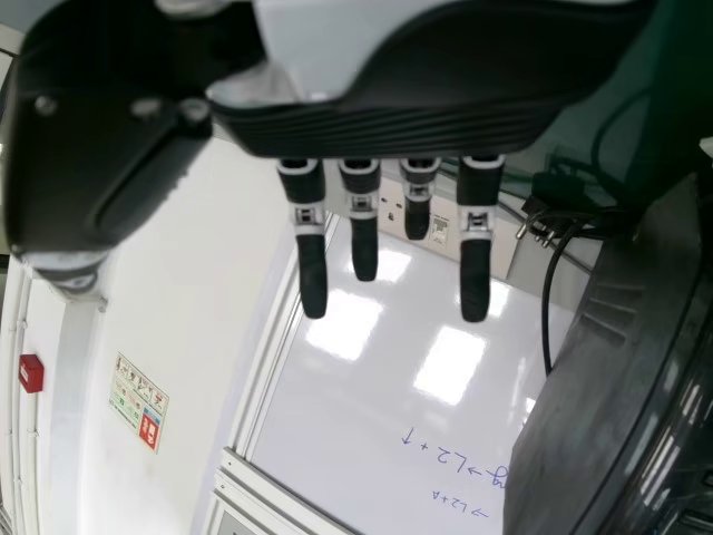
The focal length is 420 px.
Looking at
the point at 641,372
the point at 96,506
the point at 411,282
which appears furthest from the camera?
the point at 96,506

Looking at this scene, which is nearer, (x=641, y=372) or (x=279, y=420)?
(x=641, y=372)

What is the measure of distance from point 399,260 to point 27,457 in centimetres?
34.2

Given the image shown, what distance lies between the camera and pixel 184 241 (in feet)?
0.805

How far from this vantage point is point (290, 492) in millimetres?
224

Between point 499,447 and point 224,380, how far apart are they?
15.9 centimetres

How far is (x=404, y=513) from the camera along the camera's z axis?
0.202m

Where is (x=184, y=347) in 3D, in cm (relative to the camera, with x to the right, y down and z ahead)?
(-12.4, 5.0, 24.6)

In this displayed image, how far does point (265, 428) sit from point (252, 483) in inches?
1.54

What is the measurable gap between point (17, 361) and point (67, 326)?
0.216 feet

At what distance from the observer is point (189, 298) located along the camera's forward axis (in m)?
0.244

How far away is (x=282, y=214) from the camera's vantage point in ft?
0.739

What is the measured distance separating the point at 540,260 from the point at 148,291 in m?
0.238

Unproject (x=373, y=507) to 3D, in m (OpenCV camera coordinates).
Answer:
(-0.004, 0.130, 0.207)

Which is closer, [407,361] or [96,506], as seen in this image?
[407,361]

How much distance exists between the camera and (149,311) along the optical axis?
255mm

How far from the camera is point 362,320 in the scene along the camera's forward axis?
0.689 ft

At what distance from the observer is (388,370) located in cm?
20.5

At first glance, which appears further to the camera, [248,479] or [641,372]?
[248,479]

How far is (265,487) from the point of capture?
0.225 meters

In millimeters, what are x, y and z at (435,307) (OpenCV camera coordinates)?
(26, 18, 198)

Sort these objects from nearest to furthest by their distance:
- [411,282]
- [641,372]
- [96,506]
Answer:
[641,372]
[411,282]
[96,506]

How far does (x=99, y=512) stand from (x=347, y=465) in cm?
26.1
